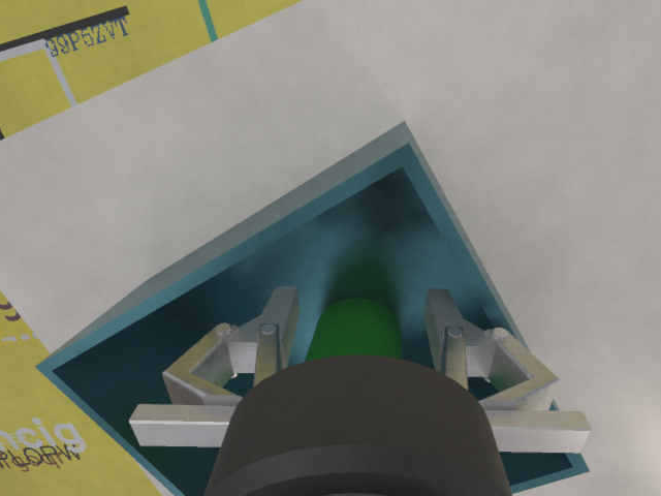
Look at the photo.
How far should you strafe to line up with the bin at (326, 270)? Roughly is fine. About 2cm to the left, I think.
Along the gripper's pointing direction, would the bin at (326, 270) lie beyond a 4cm advance? Answer yes or no. Yes
What lateral offset separates point (631, 368) from the gripper's fingertips? Roughly is fine. About 16cm to the right.
How far in front of the end effector tip, along its axis, is point (495, 246)? Roughly is fine. Estimated 5cm.
